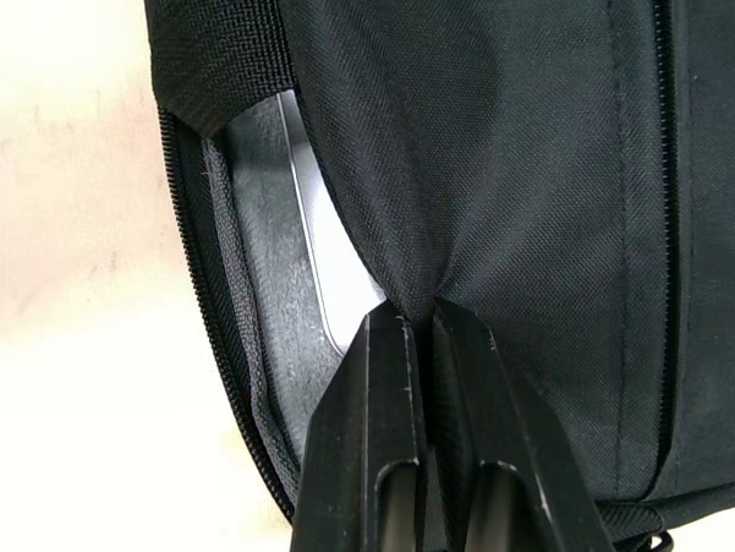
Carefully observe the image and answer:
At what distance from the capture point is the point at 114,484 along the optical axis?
0.110 m

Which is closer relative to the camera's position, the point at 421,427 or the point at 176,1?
the point at 421,427

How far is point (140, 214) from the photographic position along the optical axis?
11.5 cm

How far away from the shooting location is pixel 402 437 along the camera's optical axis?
0.061 meters

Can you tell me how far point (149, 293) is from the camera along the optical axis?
0.374 feet

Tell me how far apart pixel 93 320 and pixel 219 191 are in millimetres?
45

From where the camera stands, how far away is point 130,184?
115mm

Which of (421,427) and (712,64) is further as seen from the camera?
(712,64)

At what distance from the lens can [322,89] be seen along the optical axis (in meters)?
0.086

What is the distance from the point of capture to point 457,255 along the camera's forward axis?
0.097 metres

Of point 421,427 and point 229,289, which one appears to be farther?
point 229,289

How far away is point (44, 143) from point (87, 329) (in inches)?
1.77

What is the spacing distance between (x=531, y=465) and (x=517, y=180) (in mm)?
62

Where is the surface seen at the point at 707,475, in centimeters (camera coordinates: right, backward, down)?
(8.7, -12.1, 5.1)

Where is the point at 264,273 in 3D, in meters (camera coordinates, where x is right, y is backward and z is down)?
(-0.022, -0.102, 0.000)

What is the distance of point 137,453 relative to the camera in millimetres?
111

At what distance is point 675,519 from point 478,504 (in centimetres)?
9.5
